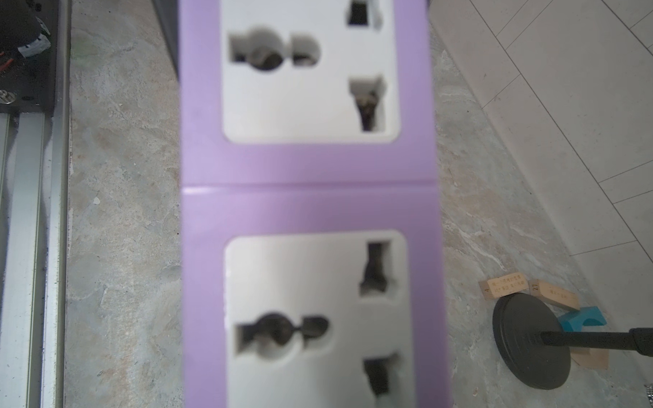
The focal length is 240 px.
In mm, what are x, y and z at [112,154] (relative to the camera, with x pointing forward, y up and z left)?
(292, 57, 265)

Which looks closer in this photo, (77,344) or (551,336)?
(77,344)

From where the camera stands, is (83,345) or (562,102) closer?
(83,345)

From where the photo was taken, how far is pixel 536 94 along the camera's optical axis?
46.8cm

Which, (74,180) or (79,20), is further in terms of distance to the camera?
(79,20)

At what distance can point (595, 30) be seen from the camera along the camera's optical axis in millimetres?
398

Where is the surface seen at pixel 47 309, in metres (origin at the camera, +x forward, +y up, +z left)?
(0.214, -0.092, 0.261)

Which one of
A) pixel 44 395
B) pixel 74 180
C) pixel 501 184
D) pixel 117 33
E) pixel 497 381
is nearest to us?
pixel 44 395

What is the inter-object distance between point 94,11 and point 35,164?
0.860 feet

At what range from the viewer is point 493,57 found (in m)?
0.516

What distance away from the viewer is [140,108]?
329mm

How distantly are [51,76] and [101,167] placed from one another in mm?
135

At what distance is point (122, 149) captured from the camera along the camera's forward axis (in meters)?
0.298

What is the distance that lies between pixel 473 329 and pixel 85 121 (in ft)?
1.888

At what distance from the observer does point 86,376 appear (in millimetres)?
204

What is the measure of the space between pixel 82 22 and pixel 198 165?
0.520 meters

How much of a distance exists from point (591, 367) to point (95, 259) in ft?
2.248

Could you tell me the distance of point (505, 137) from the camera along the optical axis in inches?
20.55

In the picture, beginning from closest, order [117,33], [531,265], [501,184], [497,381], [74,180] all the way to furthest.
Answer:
1. [74,180]
2. [497,381]
3. [117,33]
4. [531,265]
5. [501,184]

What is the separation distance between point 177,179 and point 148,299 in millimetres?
136

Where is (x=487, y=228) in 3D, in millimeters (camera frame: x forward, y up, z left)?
(430, -41, -280)

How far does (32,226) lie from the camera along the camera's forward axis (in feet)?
0.775

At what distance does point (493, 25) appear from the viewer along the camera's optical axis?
507 mm
